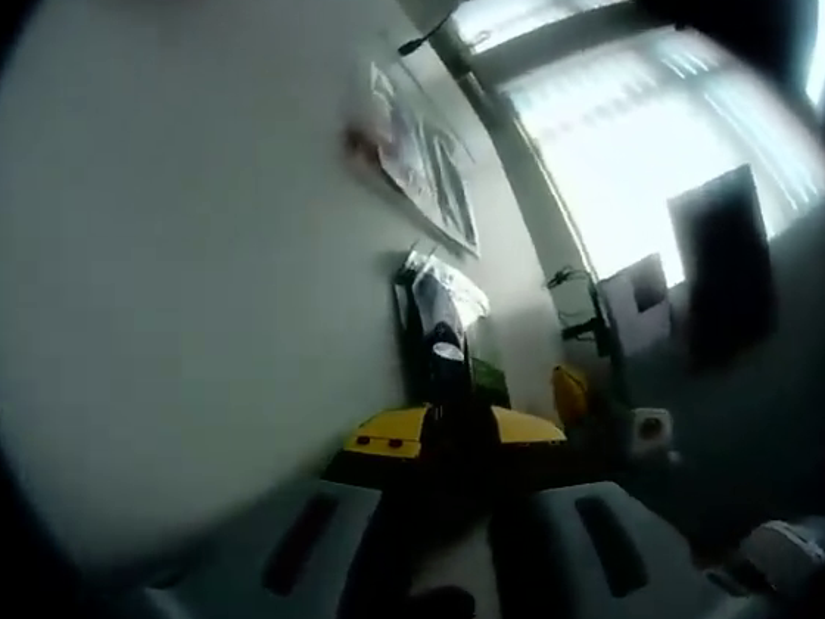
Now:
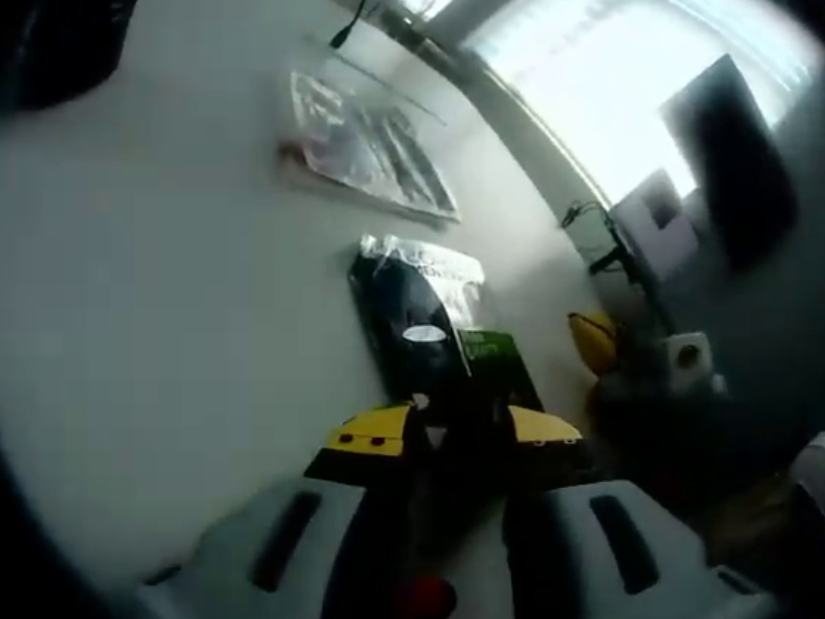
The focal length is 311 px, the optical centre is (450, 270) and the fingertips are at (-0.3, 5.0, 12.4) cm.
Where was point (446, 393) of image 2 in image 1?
[457, 413]
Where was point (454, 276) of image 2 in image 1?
[472, 306]
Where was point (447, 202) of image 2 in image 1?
[471, 236]
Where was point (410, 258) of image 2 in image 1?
[442, 279]
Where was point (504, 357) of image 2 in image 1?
[498, 391]
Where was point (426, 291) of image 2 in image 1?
[453, 313]
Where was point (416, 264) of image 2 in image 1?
[446, 286]
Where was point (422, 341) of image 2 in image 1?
[445, 357]
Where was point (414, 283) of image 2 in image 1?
[444, 304]
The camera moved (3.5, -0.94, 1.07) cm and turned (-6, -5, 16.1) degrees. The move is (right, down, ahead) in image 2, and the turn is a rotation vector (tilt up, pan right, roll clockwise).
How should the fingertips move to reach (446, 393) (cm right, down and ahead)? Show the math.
In image 1: (457, 413)
Lens distortion: small
Corrected for the turn = (457, 413) rotated by (6, 5, -16.1) degrees = (517, 366)
Disparity in x = 517 − 446 = 71 px
Pixels from centre = 517 − 450 = 67 px
Depth = (focal length × move right − pixels from centre × move ahead) ÷ disparity = (311 × 3.5 − 67 × 1.07) ÷ 71 = (1088.5 − 71.69) ÷ 71 = 1016.81 ÷ 71 = 14.3 cm
Right of the camera ≈ -0.2 cm
Down from the camera ≈ 6.0 cm
From the fingertips = (right, down, depth) − fingertips = (-0.2, 6.0, 14.3) − (-0.3, 5.0, 12.4) = (0.1, 1.0, 1.9) cm
Between the fingers? no
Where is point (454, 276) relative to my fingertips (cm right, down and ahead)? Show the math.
In image 1: (472, 306)
Lens distortion: small
Corrected for the turn = (472, 306) rotated by (6, 5, -16.1) degrees = (504, 263)
Disparity in x = 504 − 454 = 50 px
Pixels from centre = 504 − 450 = 54 px
Depth = (focal length × move right − pixels from centre × move ahead) ÷ disparity = (311 × 3.5 − 54 × 1.07) ÷ 50 = (1088.5 − 57.78) ÷ 50 = 1030.72 ÷ 50 = 20.6 cm
Right of the camera = (x − centre x) × depth ÷ focal length = (454 − 450) × 20.6 ÷ 311 = 0.3 cm
Down from the camera = (y − centre y) × depth ÷ focal length = (276 − 270) × 20.6 ÷ 311 = 0.4 cm
From the fingertips = (right, down, depth) − fingertips = (0.3, 0.4, 20.6) − (-0.3, 5.0, 12.4) = (0.6, -4.6, 8.2) cm
Between the fingers? no
